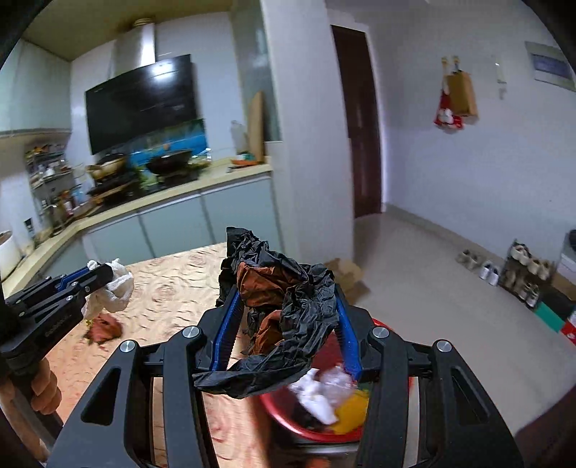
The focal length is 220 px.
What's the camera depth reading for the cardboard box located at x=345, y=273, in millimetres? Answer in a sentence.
The distance from the camera to the cardboard box located at x=345, y=273 comes out to 1089 mm.
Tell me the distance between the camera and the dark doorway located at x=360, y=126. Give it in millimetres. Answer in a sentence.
The dark doorway located at x=360, y=126 lies at roughly 1869 mm from the camera.
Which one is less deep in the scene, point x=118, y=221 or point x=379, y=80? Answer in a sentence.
Measured from the camera, the closer of point x=118, y=221 and point x=379, y=80 is point x=118, y=221.
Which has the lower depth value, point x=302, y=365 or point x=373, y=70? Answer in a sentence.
Between point x=302, y=365 and point x=373, y=70, the one that comes first in depth is point x=302, y=365.
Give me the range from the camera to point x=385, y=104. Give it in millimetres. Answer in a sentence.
From where the picture was taken, point x=385, y=104 is about 1774 mm away.
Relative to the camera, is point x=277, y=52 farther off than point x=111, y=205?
no
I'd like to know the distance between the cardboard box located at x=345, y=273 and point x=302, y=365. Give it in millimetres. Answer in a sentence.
Going straight from the cardboard box located at x=345, y=273 to point x=302, y=365 covers 1061 mm.
